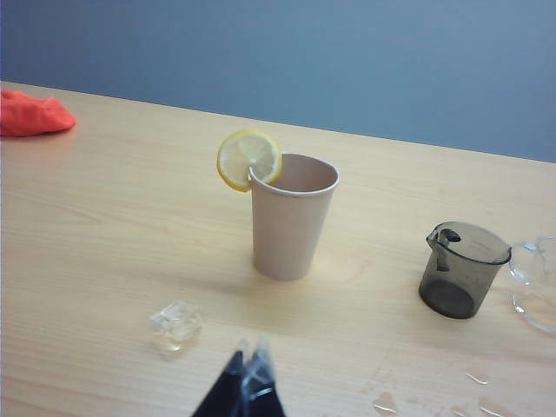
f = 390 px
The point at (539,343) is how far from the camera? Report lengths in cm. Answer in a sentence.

The picture puts the point at (539,343) at a depth of 31.3 cm.

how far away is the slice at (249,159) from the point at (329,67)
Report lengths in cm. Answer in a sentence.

Measured in 3D, the distance from the point at (329,67) to the slice at (249,159) is 40.4 cm.

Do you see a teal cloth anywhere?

no

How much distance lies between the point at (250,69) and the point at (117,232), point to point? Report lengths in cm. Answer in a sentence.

distance from the point at (250,69) to the point at (117,232) is roughly 40.6 cm

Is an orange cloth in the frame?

yes

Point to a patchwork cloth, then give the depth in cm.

I can't spot any patchwork cloth.

